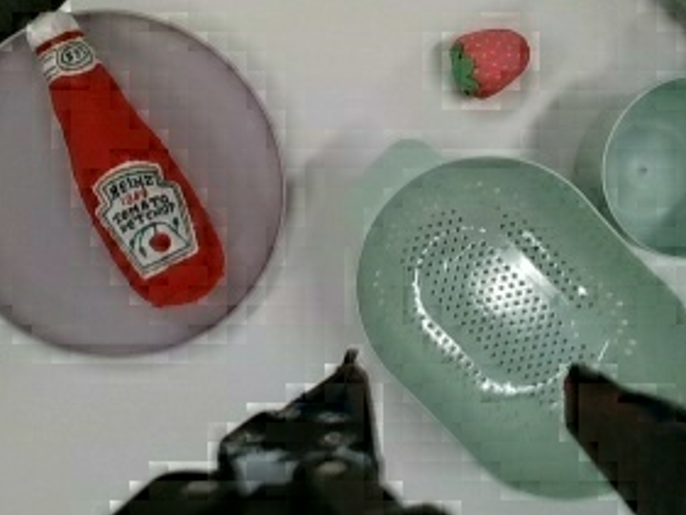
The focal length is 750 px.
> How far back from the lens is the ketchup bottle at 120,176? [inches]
19.7
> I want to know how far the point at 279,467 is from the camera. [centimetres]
11.2
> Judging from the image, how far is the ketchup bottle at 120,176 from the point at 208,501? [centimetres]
43.1
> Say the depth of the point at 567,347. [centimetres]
54.7
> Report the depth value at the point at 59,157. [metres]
0.549
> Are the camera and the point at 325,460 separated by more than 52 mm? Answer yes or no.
yes
